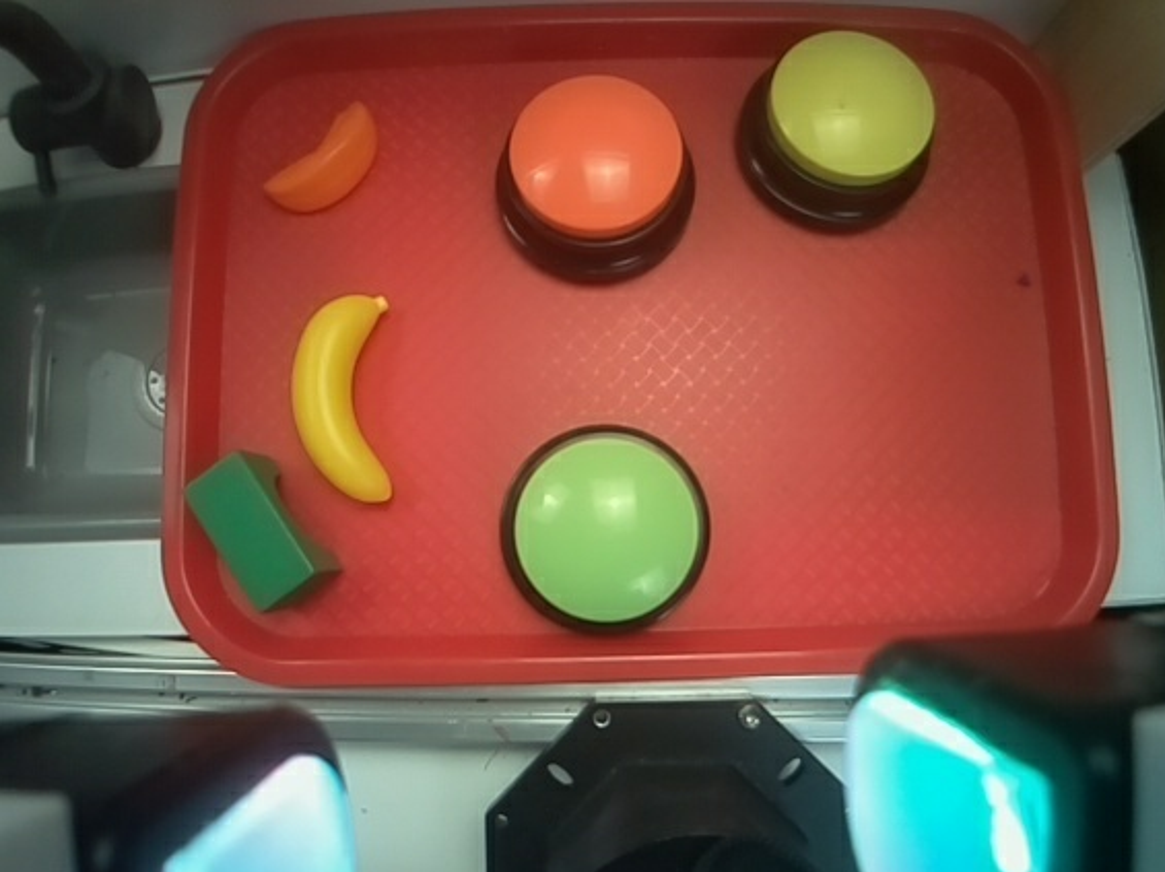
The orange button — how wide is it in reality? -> Around 7.3 centimeters.
